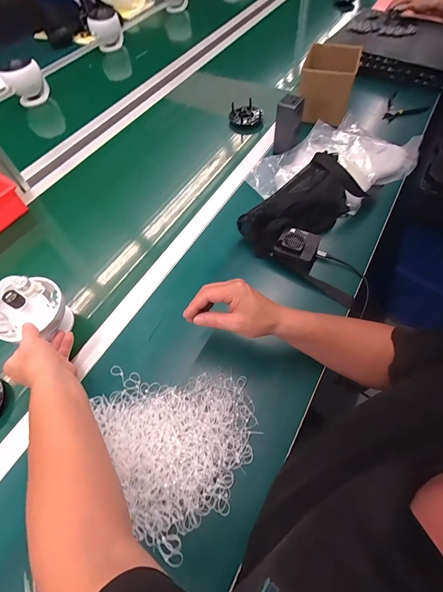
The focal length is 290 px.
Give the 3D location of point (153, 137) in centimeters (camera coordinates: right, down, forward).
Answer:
(-19.8, -46.0, 85.5)

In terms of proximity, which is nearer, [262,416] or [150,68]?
[262,416]

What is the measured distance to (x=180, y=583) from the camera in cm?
35.6

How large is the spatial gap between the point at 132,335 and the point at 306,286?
1.143ft

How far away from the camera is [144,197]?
921mm

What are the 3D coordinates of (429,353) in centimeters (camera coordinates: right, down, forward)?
(22.7, 6.3, 32.0)

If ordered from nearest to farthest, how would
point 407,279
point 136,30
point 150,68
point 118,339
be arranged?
point 118,339, point 407,279, point 136,30, point 150,68

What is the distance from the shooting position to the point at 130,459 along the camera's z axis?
40.2 centimetres

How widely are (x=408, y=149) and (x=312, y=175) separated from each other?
26.9 centimetres

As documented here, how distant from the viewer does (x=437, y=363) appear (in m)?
0.300

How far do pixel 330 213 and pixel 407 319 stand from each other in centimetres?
74.1

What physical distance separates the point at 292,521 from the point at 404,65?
3.911ft

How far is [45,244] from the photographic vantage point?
91.3cm

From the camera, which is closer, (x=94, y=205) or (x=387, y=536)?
(x=387, y=536)

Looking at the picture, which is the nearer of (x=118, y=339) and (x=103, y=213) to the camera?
(x=118, y=339)

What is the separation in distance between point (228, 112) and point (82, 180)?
0.516m

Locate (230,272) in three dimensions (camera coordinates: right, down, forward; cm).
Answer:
(1.9, -4.8, 61.5)

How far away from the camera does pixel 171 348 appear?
0.544 metres

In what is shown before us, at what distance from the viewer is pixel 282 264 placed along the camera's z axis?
59.2 centimetres

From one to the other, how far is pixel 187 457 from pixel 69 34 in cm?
158.3

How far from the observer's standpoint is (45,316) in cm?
49.2

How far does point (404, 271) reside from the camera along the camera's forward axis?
1.028 m

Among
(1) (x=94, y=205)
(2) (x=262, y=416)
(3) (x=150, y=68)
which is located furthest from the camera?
(3) (x=150, y=68)
